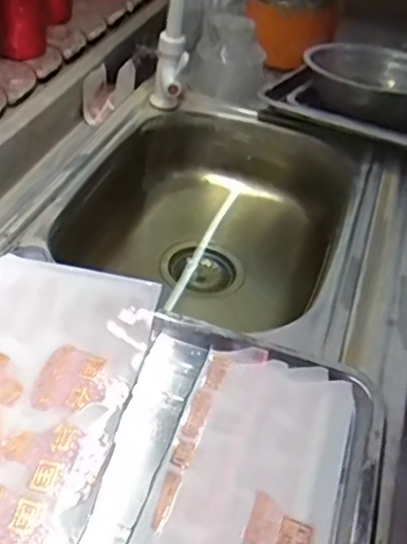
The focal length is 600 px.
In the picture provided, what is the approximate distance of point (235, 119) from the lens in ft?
2.949

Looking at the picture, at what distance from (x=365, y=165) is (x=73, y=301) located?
46.0 cm

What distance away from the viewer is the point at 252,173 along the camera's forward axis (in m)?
0.914

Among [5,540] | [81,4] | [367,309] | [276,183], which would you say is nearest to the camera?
[5,540]

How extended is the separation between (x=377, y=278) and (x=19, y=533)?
1.409 ft

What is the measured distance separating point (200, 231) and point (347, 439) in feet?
1.452

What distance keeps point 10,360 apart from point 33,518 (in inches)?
5.70

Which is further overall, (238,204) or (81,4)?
(81,4)

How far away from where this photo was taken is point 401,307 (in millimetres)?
607

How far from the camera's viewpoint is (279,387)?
497 millimetres

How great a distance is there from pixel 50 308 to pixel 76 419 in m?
0.117

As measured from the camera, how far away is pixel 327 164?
86.4 cm

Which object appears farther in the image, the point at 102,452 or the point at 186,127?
the point at 186,127

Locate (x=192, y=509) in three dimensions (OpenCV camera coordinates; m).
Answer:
(-0.007, 0.165, 0.400)

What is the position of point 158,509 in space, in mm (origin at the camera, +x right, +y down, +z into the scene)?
(-31, 165, 398)

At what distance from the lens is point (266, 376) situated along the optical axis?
503mm

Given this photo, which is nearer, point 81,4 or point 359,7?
point 81,4

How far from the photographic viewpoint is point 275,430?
465 millimetres

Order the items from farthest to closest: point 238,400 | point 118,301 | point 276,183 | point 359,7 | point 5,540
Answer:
point 359,7, point 276,183, point 118,301, point 238,400, point 5,540

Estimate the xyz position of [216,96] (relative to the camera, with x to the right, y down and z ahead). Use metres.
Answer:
(0.015, -0.255, 0.947)

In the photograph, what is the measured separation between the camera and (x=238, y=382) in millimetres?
494

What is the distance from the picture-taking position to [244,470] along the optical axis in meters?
0.432

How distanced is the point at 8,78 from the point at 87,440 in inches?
22.26
